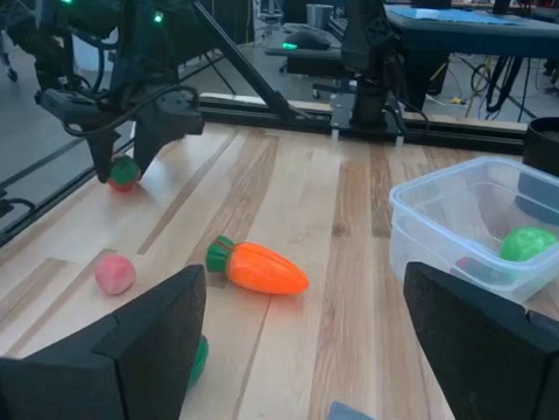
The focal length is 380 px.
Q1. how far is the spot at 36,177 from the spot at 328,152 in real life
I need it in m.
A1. Roughly 2.295 m in a straight line.

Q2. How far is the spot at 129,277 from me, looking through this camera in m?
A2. Maybe 0.323 m.

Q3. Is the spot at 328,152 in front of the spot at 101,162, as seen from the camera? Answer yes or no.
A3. No.

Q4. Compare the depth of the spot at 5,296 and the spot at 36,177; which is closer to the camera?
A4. The spot at 5,296, by the look of it.

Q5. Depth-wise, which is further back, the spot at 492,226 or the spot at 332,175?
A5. Looks like the spot at 332,175.

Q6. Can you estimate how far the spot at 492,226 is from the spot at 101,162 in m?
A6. I get 0.439 m.

